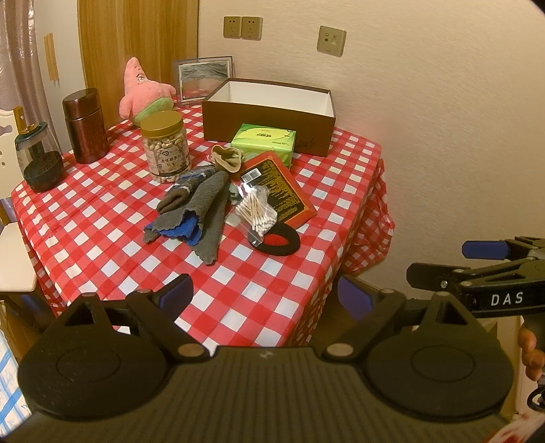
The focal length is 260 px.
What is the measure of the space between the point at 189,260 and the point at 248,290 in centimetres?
11.0

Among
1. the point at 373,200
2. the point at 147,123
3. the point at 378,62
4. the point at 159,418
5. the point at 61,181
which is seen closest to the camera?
the point at 159,418

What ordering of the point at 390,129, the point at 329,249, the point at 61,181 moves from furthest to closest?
1. the point at 390,129
2. the point at 61,181
3. the point at 329,249

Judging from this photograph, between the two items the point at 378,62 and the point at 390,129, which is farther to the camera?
the point at 390,129

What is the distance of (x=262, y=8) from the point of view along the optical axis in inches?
25.58

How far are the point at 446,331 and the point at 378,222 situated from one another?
914 millimetres

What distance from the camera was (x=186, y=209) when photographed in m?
0.387

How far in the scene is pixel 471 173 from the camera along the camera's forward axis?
0.605 meters

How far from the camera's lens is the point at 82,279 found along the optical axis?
0.337 metres

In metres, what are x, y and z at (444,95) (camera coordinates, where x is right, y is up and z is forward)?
(0.514, 0.347, 0.536)

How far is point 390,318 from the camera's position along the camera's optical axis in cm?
7.1

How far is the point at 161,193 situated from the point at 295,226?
0.290 meters

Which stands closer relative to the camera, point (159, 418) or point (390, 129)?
point (159, 418)

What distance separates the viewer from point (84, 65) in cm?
51.4

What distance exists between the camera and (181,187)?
1.390 feet

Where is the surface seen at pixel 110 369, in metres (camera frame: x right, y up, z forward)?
(-0.037, -0.037, 0.044)

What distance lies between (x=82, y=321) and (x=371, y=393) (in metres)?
0.094

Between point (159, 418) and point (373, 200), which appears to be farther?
point (373, 200)

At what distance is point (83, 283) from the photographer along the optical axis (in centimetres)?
33.2

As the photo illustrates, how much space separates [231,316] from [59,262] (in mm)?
337

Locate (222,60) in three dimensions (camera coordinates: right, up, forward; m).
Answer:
(-0.160, 0.573, 0.801)

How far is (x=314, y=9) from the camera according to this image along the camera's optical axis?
22.89 inches

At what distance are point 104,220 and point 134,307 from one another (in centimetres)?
45.4
